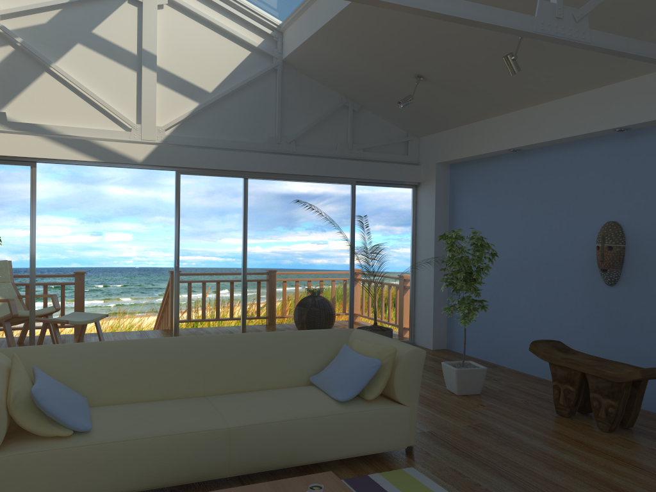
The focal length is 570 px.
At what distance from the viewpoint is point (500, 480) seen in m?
3.07

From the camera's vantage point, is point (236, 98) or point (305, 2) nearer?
point (305, 2)

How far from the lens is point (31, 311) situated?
5342 millimetres

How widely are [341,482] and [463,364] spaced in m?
2.57

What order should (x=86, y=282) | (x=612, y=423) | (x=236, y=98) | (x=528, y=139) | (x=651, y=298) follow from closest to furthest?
(x=612, y=423) < (x=651, y=298) < (x=528, y=139) < (x=236, y=98) < (x=86, y=282)

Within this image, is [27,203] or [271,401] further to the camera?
[27,203]

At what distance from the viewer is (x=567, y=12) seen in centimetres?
265

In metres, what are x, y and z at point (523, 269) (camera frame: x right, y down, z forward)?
(1.94, 0.23, 5.64)

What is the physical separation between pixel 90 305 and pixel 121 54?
24.1ft

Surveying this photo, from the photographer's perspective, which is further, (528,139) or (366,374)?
(528,139)

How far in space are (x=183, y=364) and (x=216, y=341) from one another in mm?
266

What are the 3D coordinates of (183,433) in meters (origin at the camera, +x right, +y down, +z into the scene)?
(-0.71, 0.92, 2.80)

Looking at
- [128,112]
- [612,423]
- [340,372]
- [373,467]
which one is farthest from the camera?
[128,112]

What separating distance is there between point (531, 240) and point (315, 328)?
2534 mm

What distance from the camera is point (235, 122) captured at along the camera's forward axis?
20.0 feet

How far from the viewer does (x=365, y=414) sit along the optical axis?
321cm

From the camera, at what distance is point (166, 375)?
339cm

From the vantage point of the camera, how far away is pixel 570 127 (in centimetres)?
487

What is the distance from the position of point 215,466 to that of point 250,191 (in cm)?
371

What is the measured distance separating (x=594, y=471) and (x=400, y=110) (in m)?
4.31

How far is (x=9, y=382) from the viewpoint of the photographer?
2715 millimetres

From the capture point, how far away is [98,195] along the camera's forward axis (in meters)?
11.6

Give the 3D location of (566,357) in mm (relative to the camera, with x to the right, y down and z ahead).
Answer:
(1774, 831, 4224)
